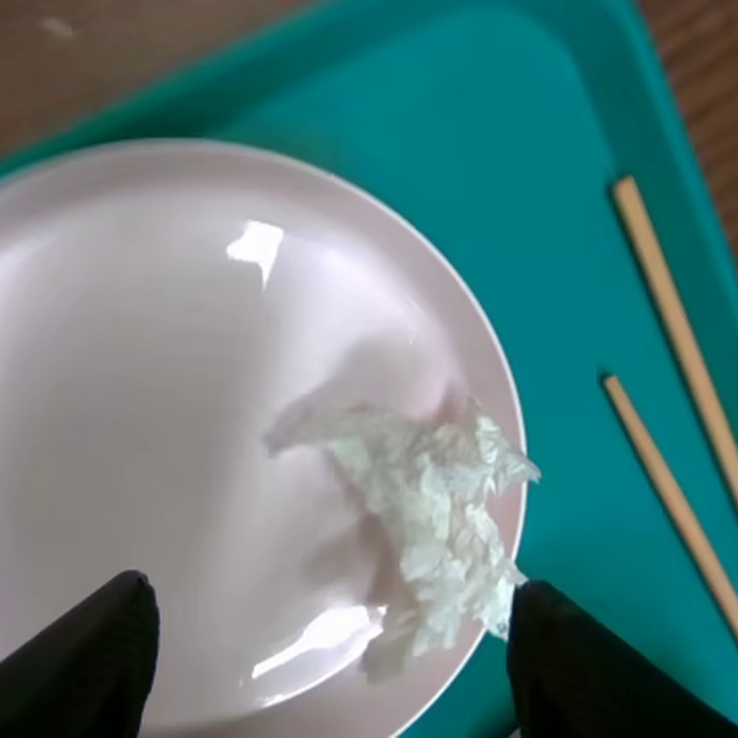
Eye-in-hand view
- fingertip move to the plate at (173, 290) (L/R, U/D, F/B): 1.8 inches to the left, 0.4 inches up, 4.1 inches forward
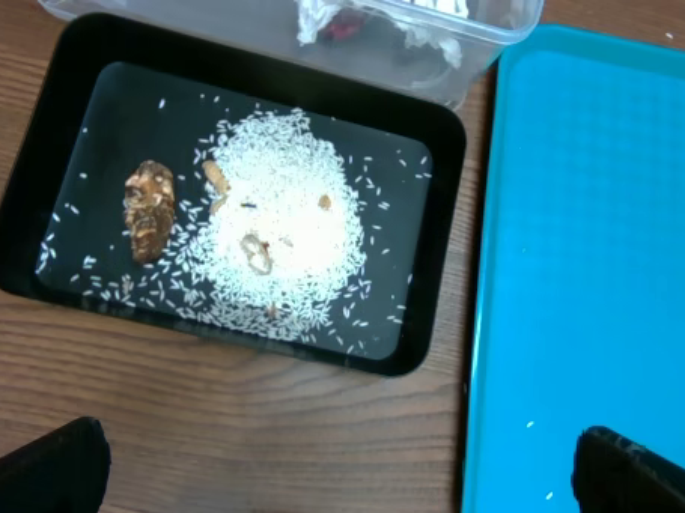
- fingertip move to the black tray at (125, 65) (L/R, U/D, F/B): 6.1 inches to the left, 2.1 inches up, 11.8 inches forward
